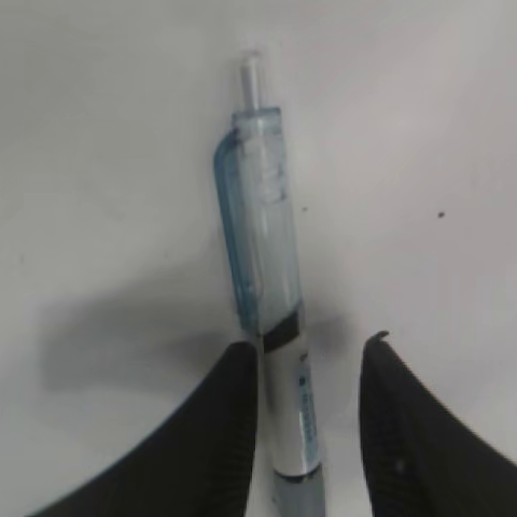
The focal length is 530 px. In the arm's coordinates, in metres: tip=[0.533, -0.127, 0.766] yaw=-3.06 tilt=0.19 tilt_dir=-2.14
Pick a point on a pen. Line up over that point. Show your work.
Pen: at (250, 155)
Where the gripper would land: (309, 380)
Gap right in the image ≈ -0.013 m
Gap up in the image ≈ 0.051 m
Image right, in the arm's axes = (cos(yaw), sin(yaw)) = (cos(-3.06), sin(-3.06)) = (-0.997, -0.082)
Image up, in the arm's axes = (-sin(yaw), cos(yaw)) = (0.082, -0.997)
Move = gap right × image right + gap up × image up = -0.013 × (-0.997, -0.082) + 0.051 × (0.082, -0.997) = (0.017, -0.050) m
Target = tip + move = (0.533, -0.127) + (0.017, -0.050) = (0.550, -0.177) m
Distance to move = √(0.017² + (-0.050)²) = 0.053 m
Lined up before moving (within 0.02 m)? 0.053 ≥ 0.02, so no
